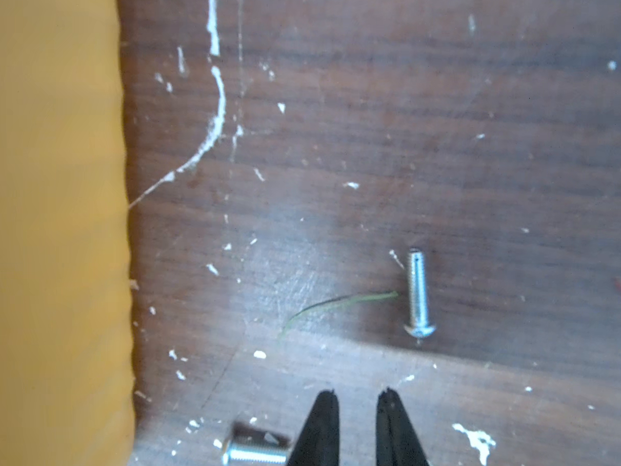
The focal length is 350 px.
**Question:** Should the hand be moved left or right to match up with the screw at (421, 329)?
**Answer:** right

**Question:** What's the distance to the screw at (421, 329) from the camera position? Give it in centimeters. Just the number.
**Answer:** 11

